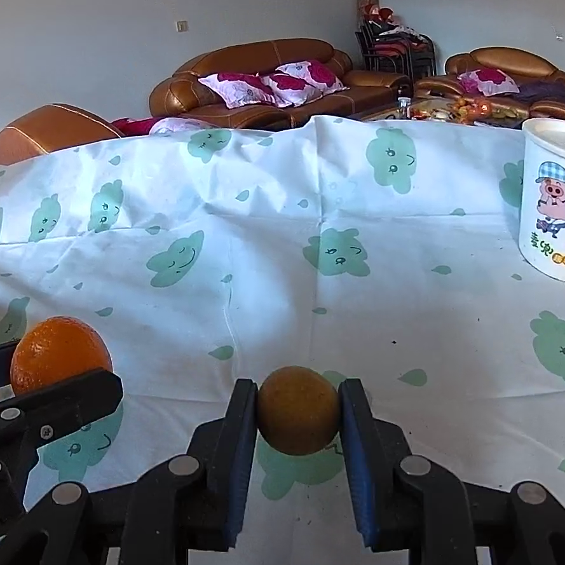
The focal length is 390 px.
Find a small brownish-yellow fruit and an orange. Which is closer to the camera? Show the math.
Small brownish-yellow fruit: pixel (297, 410), depth: about 10.5 cm
Orange: pixel (61, 354), depth: about 12.6 cm
Comparison: 10.5 < 12.6
Closer to the camera: small brownish-yellow fruit
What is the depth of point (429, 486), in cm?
7.0
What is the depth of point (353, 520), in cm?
12.7
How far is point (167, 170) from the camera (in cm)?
35.6
